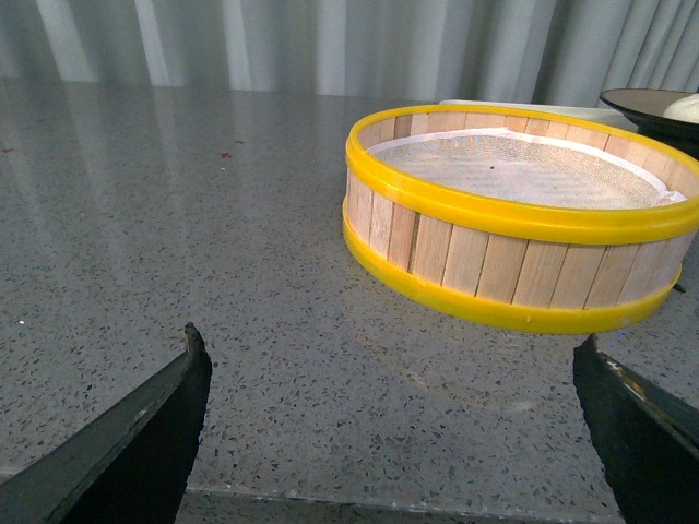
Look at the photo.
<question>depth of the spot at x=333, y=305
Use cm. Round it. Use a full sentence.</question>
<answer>From the lens, the spot at x=333, y=305 is about 23 cm away.</answer>
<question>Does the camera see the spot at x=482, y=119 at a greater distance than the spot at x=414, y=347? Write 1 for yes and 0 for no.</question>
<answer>1</answer>
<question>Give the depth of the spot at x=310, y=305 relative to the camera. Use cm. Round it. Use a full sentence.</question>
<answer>The spot at x=310, y=305 has a depth from the camera of 23 cm.</answer>
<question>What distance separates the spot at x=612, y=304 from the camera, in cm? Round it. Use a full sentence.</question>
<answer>Seen from the camera, the spot at x=612, y=304 lies at a depth of 21 cm.</answer>
